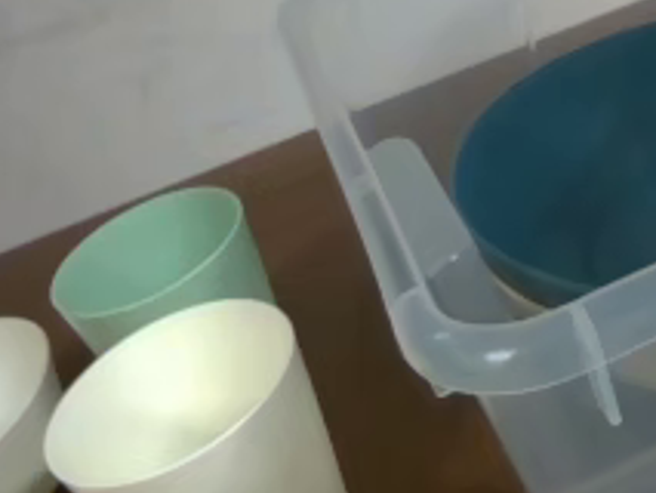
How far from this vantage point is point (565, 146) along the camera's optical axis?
393 mm

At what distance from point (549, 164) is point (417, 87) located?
0.213 ft

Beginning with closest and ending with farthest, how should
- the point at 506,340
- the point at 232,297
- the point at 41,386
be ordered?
the point at 506,340 < the point at 232,297 < the point at 41,386

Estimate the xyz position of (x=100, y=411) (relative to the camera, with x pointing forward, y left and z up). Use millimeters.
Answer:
(330, 69, -50)

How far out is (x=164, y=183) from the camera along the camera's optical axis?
2.126 feet

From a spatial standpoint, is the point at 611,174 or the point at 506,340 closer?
the point at 506,340

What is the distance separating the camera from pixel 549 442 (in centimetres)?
20.7

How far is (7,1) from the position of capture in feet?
1.917

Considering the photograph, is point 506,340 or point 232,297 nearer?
point 506,340

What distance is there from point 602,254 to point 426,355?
0.199 meters

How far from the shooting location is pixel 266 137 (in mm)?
639

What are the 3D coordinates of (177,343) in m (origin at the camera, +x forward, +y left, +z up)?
(0.342, 0.048, -0.031)

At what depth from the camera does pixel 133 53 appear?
606 millimetres

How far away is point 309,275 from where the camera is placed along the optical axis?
49.7 centimetres

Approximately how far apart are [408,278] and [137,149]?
0.449 meters

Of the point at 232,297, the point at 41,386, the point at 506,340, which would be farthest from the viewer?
the point at 41,386

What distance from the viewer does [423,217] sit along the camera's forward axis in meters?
0.232

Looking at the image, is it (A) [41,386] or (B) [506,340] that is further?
(A) [41,386]

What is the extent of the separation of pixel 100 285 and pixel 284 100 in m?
0.251

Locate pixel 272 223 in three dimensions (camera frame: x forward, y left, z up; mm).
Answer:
(554, 28, 13)

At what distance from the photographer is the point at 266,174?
610 millimetres

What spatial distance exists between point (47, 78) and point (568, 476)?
0.472m
